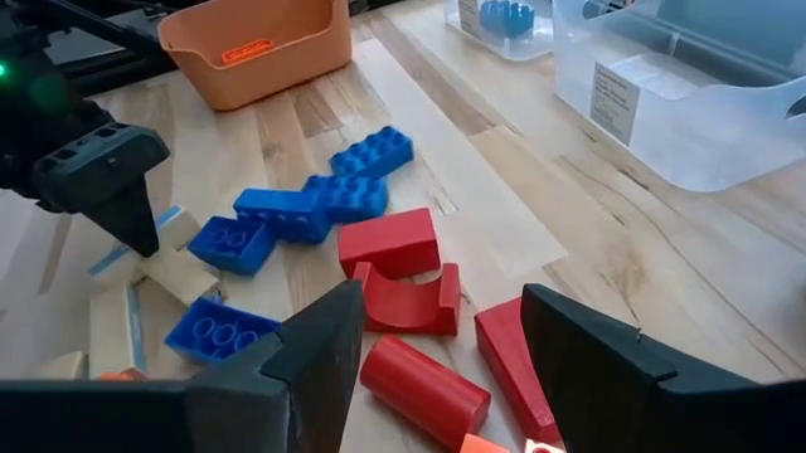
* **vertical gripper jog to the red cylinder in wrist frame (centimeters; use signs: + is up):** -7.9
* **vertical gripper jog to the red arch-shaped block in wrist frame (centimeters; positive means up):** -7.0
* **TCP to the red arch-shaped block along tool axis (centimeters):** 11.2
